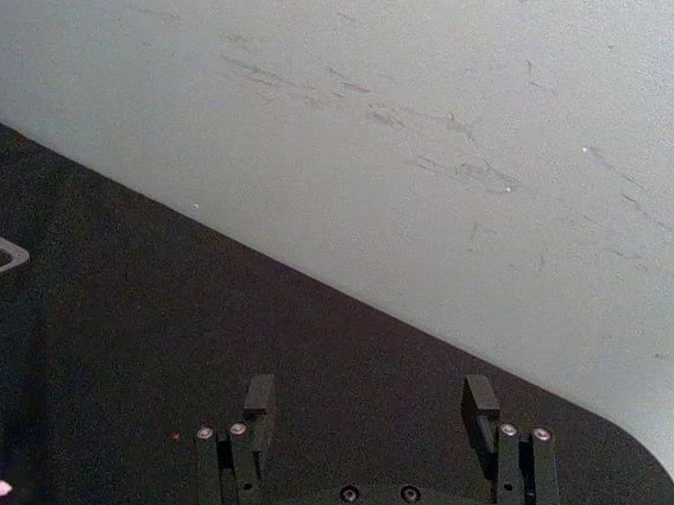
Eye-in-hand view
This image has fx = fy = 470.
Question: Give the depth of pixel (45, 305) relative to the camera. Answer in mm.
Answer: Roughly 315 millimeters.

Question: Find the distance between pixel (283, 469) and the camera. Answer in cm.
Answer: Roughly 27.7 centimeters.

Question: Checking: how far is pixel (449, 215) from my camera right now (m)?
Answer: Roughly 0.400 meters.

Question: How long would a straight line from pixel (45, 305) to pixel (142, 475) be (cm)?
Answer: Roughly 13.9 centimeters.

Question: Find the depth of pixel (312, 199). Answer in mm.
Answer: Roughly 433 millimeters.

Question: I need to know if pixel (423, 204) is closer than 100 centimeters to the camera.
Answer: Yes.

